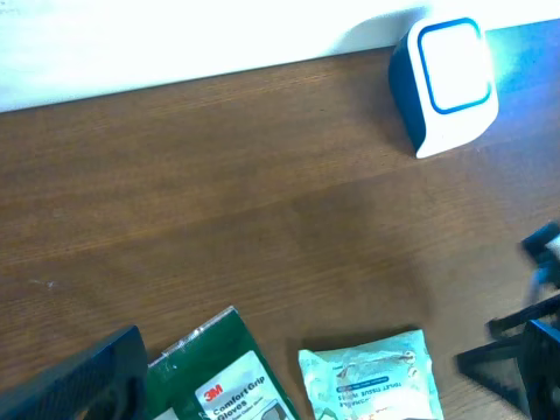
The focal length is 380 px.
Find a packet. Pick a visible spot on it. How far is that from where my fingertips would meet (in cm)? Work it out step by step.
Where the fingertips would meet: pixel (331, 344), depth ≈ 9.5 cm
Packet: pixel (369, 380), depth ≈ 34.0 cm
Forward = object depth - fingertip depth = 34.0 - 9.5 = 24.5 cm
Right of the fingertips ≈ 3.2 cm
Down from the fingertips ≈ 12.0 cm
Straight-line distance = sqrt(forward^2 + right^2 + down^2) = sqrt(24.5^2 + 3.2^2 + 12.0^2) = 27.5 cm
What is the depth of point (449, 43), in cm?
36.7
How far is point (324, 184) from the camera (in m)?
0.403
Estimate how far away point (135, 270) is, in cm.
35.0
